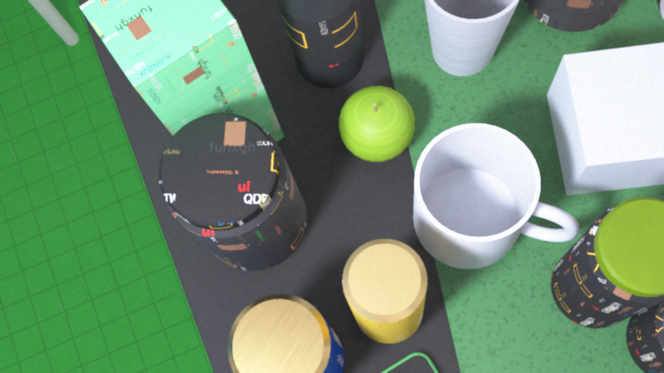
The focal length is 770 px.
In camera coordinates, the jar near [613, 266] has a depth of 45.2 centimetres.
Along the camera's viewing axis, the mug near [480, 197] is 62.3 centimetres out.
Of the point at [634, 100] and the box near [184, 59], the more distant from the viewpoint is the point at [634, 100].
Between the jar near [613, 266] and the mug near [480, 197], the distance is 18.1 centimetres.
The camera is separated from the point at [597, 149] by 55.3 centimetres.
